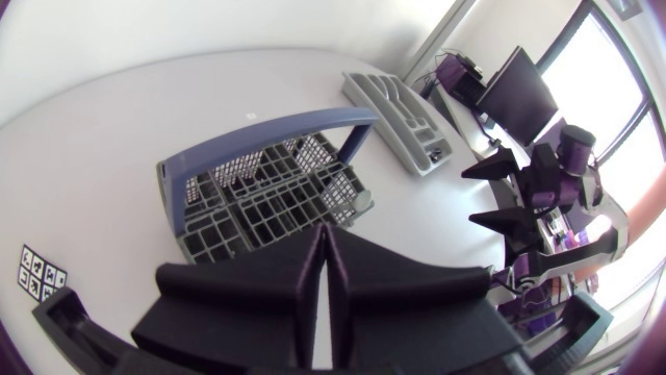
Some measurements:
depth of the point at (385, 121) relative to the point at (130, 85), how much more
Options: 42.2 cm | 20.6 cm
Answer: 20.6 cm
Of the two, the point at (350, 88) and the point at (413, 231), which one is farther back?
Options: the point at (350, 88) | the point at (413, 231)
Answer: the point at (350, 88)
Can you see whether the point at (413, 41) or the point at (358, 166) is farther from the camera?
Options: the point at (358, 166) | the point at (413, 41)
Answer: the point at (413, 41)
Checking: how far is the point at (196, 157) from the point at (413, 41)?
Options: 143.5 cm | 100.2 cm | 48.8 cm | 70.0 cm
Answer: 143.5 cm
Is the point at (196, 157) less than 27 cm from the camera?
Options: No | Yes
Answer: Yes
Estimate the true distance between the point at (413, 231) and the point at (385, 121).
Options: 14.0 cm | 27.7 cm
Answer: 27.7 cm
